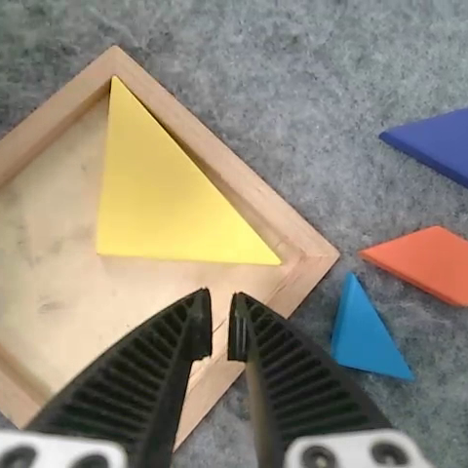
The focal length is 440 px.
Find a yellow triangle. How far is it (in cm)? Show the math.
Pixel: (164, 195)
Edge pixels: (101, 255), (199, 168)
Size in the image = sqrt((199 - 101)^2 + (255 - 168)^2) = 131 px
True size ≈ 4.8 cm
Distance = focal length * true size / size in the image = 440 * 4.8 / 131 = 16.1 cm
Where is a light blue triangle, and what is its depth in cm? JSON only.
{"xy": [364, 332], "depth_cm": 16.8}
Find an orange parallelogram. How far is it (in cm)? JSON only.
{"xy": [447, 266], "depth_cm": 17.7}
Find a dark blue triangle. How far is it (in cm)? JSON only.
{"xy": [456, 148], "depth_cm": 18.7}
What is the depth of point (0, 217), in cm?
16.2
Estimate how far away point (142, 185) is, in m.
0.164
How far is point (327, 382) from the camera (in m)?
0.093
